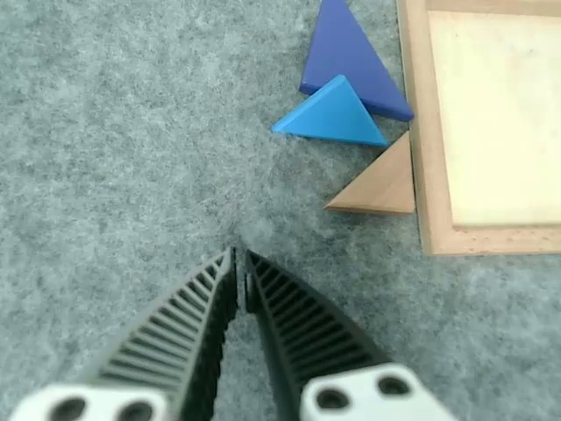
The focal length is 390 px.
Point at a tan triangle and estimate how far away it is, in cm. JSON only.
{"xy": [382, 186], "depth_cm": 15.4}
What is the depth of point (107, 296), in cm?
13.9
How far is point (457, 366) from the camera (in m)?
0.147
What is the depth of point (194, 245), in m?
0.145
